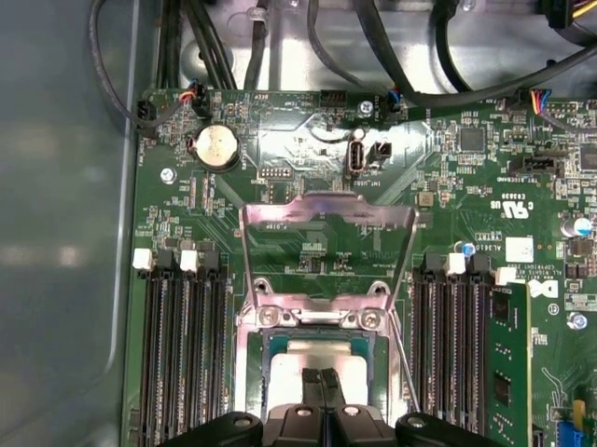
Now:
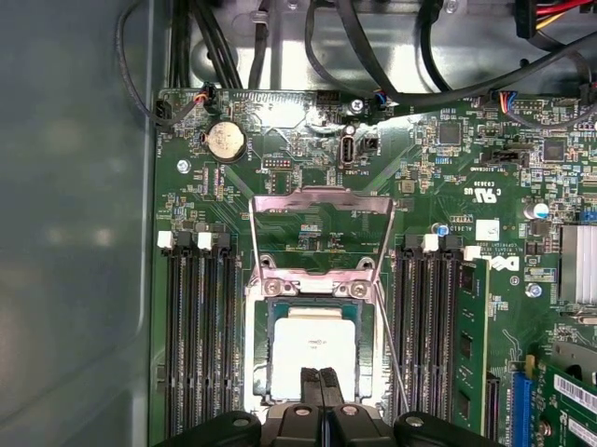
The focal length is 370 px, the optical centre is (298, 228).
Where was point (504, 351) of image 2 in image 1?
[544, 394]
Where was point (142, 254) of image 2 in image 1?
[116, 276]
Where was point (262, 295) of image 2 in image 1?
[256, 326]
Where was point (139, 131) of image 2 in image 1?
[119, 137]
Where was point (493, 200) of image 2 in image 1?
[525, 215]
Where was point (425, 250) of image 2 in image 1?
[450, 272]
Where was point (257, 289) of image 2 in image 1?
[251, 318]
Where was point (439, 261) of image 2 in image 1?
[465, 285]
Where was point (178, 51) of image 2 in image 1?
[167, 52]
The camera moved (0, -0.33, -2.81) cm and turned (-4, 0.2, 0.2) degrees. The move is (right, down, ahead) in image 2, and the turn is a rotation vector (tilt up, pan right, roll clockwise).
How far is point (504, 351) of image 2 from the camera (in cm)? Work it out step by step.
Same point in image 1: (544, 394)
Lens distortion: small
Corrected for the turn = (544, 394) rotated by (4, -0.2, -0.2) degrees = (536, 363)
Parallax in x = 536 - 504 = 32 px
Pixels from centre = 536 - 298 = 238 px
Depth = (focal length × move right - pixels from centre × move ahead) / parallax = (370 × 0 - 238 × (-2.81)) / 32 = (0 - (-668.78)) / 32 = 668.78 / 32 = 20.9 cm
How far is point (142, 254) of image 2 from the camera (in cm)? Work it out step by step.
Same point in image 1: (116, 276)
Lens distortion: small
Corrected for the turn = (116, 276) rotated by (4, -0.2, -0.2) degrees = (116, 251)
Parallax in x = 116 - 142 = -26 px
Pixels from centre = 116 - 298 = -182 px
Depth = (focal length × move right - pixels from centre × move ahead) / parallax = (370 × 0 - (-182) × (-2.81)) / (-26) = (0 - 511.42) / (-26) = -511.42 / (-26) = 19.7 cm
